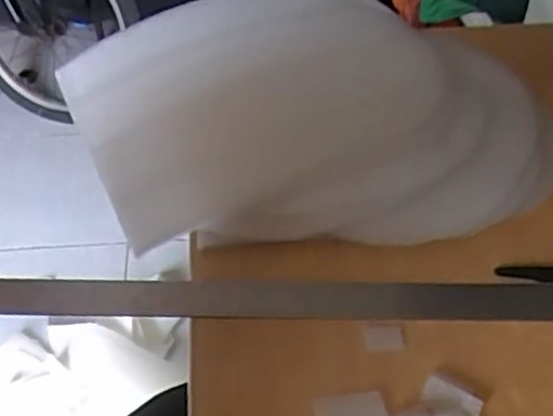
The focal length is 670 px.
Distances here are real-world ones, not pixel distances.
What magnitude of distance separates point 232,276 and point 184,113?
0.150 m

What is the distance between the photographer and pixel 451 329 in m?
0.428

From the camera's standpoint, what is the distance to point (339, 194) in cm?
47.1

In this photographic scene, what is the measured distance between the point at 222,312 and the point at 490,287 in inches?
7.11

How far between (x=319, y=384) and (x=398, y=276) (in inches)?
4.08

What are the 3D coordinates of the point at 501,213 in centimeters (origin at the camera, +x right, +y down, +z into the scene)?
(16.3, 0.4, 48.9)

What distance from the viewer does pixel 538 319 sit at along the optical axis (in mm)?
437

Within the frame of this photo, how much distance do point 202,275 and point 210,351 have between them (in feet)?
0.206

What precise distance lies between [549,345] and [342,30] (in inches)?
11.64

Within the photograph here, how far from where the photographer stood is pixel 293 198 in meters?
0.461

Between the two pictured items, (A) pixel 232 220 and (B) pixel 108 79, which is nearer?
(A) pixel 232 220

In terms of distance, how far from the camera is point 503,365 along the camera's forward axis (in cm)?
40.6

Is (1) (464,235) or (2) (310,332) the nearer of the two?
(2) (310,332)

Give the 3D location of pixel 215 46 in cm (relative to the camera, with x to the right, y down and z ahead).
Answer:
(-5.3, -14.1, 58.1)

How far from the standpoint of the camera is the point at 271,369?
40.1 centimetres

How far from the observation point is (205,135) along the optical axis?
51.1cm

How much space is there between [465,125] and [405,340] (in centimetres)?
18.8

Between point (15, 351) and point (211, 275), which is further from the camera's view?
point (15, 351)

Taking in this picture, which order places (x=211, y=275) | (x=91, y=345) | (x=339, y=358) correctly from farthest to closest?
(x=91, y=345)
(x=211, y=275)
(x=339, y=358)

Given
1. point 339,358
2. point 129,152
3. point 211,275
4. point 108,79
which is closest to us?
point 339,358

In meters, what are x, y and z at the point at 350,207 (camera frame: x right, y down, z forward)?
(0.052, 0.000, 0.469)

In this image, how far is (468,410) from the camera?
0.381m

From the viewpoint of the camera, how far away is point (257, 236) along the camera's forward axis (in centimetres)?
46.6
